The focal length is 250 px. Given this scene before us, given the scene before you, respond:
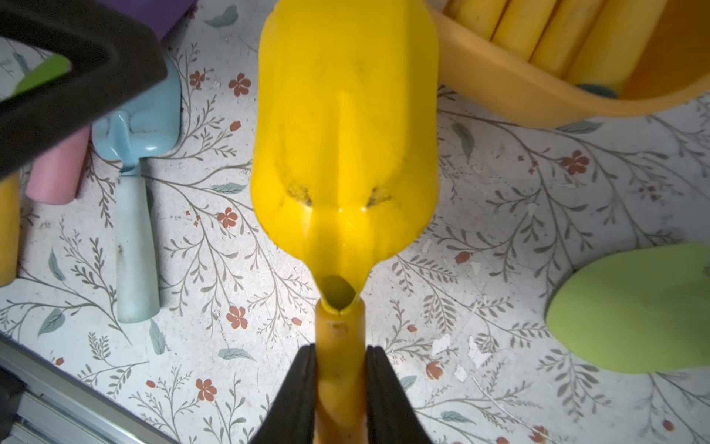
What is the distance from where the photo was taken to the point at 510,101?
0.449ft

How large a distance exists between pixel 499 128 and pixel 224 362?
26.9 cm

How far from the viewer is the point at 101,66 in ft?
0.25

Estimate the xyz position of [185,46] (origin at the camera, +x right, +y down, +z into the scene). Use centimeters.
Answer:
(-12.6, -12.7, 19.8)

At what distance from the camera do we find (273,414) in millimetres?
63

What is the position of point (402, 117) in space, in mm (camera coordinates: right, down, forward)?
(18, -28, 76)

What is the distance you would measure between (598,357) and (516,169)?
129 millimetres

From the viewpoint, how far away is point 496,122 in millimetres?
175

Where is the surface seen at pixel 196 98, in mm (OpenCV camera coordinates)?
(-117, -88, 198)

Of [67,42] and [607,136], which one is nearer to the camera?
[67,42]

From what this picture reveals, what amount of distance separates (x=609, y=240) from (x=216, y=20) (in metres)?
0.32

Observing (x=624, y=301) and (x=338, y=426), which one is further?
(x=624, y=301)

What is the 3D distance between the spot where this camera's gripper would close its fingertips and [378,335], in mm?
102

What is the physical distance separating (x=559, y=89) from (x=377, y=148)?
0.10 metres

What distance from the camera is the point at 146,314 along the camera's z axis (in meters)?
0.19

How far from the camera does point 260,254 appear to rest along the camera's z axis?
197 mm

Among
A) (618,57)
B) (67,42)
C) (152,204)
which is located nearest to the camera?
(67,42)

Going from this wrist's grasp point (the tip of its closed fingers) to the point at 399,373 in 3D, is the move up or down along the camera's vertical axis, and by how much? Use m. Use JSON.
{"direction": "down", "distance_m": 0.059}

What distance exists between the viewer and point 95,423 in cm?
22.0

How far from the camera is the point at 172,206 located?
0.669ft

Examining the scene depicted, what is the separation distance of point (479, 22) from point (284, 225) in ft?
0.53

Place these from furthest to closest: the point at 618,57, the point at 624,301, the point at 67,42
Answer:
the point at 624,301, the point at 618,57, the point at 67,42

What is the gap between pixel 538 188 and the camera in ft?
0.57

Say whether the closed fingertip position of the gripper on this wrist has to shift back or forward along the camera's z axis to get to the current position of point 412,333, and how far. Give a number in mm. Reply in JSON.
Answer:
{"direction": "forward", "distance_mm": 91}

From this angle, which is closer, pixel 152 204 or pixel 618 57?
pixel 618 57

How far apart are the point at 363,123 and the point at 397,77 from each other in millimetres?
18

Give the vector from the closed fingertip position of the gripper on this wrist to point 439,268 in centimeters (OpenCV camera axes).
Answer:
(7.0, -1.6, 8.7)
